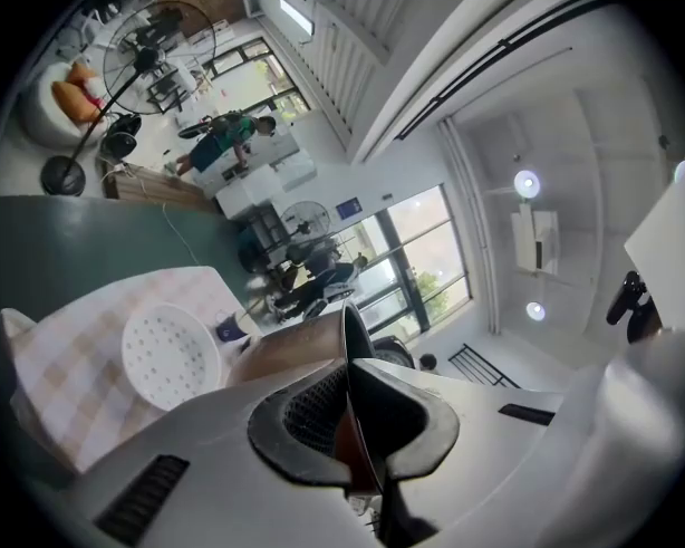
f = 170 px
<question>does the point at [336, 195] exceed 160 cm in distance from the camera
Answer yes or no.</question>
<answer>Yes</answer>
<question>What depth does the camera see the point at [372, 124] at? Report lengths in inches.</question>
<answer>67.0</answer>
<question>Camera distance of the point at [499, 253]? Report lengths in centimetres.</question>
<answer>363.7</answer>
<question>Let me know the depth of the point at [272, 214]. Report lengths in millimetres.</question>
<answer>2736</answer>
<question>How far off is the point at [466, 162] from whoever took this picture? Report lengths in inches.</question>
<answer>107.6</answer>
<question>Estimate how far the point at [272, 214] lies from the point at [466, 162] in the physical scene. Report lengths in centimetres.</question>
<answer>408.7</answer>
